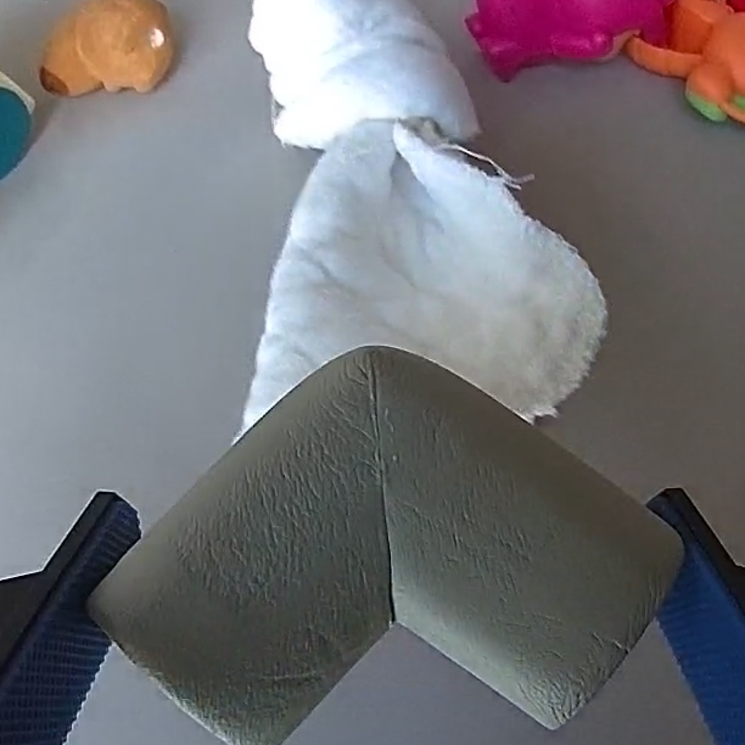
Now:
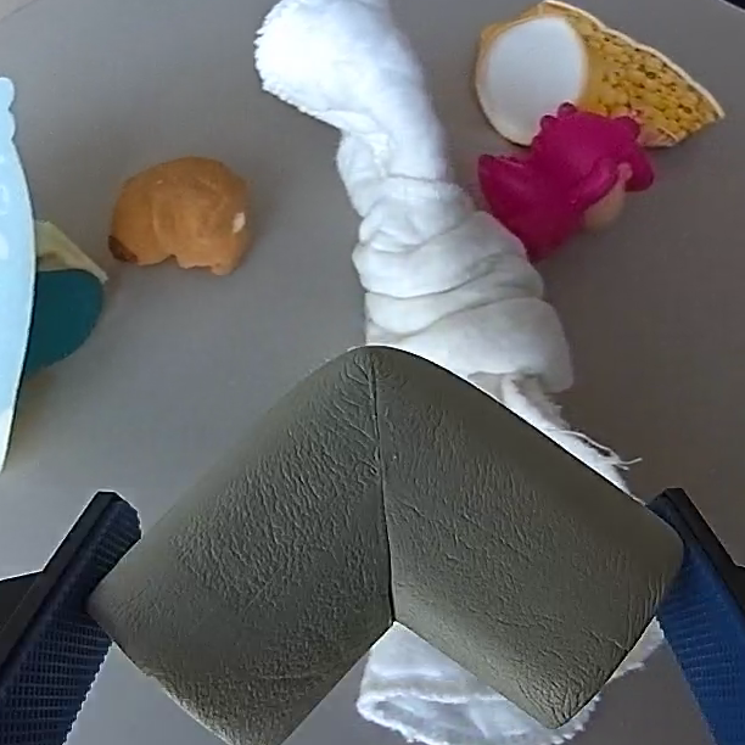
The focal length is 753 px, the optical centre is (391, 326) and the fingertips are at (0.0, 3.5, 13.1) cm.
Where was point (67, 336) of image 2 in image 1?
out of view
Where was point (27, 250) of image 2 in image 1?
out of view
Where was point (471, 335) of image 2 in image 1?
[350, 79]
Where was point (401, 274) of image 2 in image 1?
[288, 38]
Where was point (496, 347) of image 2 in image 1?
[377, 89]
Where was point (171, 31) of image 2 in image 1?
out of view
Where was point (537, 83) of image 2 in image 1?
out of view
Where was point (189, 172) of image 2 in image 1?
out of view
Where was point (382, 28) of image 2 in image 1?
out of view
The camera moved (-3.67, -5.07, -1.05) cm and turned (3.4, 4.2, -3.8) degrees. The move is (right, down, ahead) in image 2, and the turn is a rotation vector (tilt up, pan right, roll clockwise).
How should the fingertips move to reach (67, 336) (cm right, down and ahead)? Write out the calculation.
Same point in image 1: out of view, so can't triangulate
Depth by eye ≈ 20.8 cm
Right of the camera ≈ -9.6 cm
Down from the camera ≈ 0.3 cm
From the fingertips = (right, down, depth) - fingertips = (-9.6, 0.3, 20.8) - (0.0, 3.5, 13.1) = (-9.6, -3.2, 7.7) cm
Would the fingertips close on that exact spot? no
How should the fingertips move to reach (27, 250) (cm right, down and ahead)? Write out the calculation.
Same point in image 1: out of view, so can't triangulate
Depth by eye ≈ 15.7 cm
Right of the camera ≈ -8.3 cm
Down from the camera ≈ -1.7 cm
From the fingertips = (right, down, depth) - fingertips = (-8.3, -1.7, 15.7) - (0.0, 3.5, 13.1) = (-8.3, -5.2, 2.6) cm
Would the fingertips close on that exact spot? no
